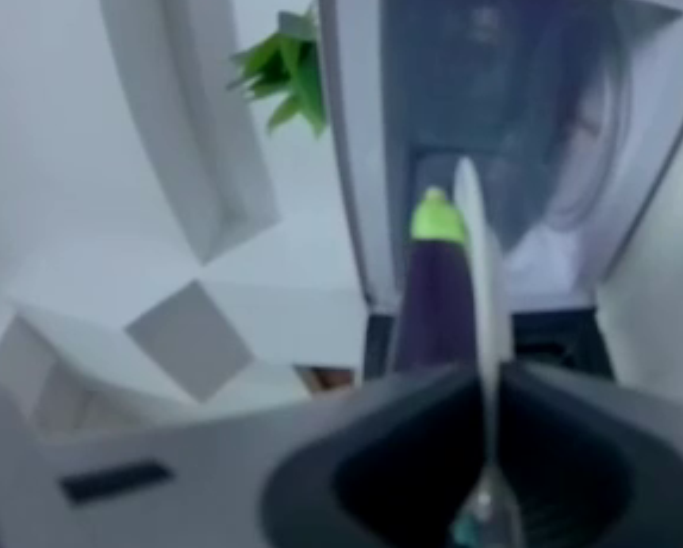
<question>Does the point at [593, 363] fall at a range of less than 10 centimetres from the camera? Answer yes or no.</question>
<answer>no</answer>
<question>Please tell me the depth of the point at [229, 368] as seen from the camera. Give it in centimetres. Leave out the unit.</question>
<answer>111.2</answer>
<question>How far does the point at [512, 27] sit from the point at [293, 289]? Give it in centimetres. Leave out the unit.</question>
<answer>65.1</answer>
